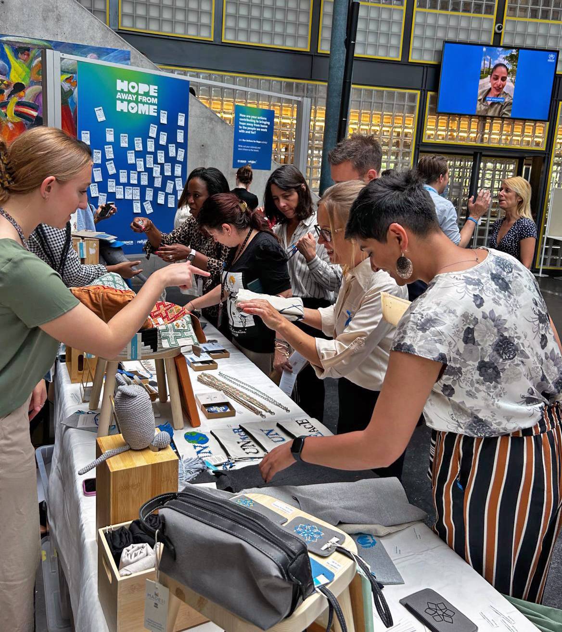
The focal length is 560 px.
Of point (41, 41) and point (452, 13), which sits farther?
point (452, 13)

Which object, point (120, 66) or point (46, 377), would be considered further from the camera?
point (120, 66)

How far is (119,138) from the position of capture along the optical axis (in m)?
5.35

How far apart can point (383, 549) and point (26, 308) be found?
101cm

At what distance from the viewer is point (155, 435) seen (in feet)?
4.52

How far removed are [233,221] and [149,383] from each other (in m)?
0.90

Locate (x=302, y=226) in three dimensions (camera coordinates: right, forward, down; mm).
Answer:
(129, 3387, -536)

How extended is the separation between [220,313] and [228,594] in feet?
8.17

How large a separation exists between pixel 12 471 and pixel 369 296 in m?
1.20

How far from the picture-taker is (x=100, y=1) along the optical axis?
354 inches

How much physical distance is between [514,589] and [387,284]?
976 mm

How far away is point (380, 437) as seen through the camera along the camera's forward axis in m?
1.22

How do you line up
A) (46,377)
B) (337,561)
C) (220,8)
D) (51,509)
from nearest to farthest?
(337,561), (51,509), (46,377), (220,8)

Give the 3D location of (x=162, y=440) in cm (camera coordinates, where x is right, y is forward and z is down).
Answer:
(-29, 137, 30)

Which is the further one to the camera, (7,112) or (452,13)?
(452,13)

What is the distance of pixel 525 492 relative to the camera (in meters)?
1.31

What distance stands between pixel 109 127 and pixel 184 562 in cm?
506

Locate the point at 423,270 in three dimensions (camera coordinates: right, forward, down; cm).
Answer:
(34, 133, -11)

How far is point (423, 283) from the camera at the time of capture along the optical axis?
3121 millimetres

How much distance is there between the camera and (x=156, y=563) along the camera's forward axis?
1.02 metres

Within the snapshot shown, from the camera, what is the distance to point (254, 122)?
7.25 m

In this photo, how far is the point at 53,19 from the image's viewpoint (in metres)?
6.34

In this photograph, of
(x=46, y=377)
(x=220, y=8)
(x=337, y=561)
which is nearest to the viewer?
(x=337, y=561)
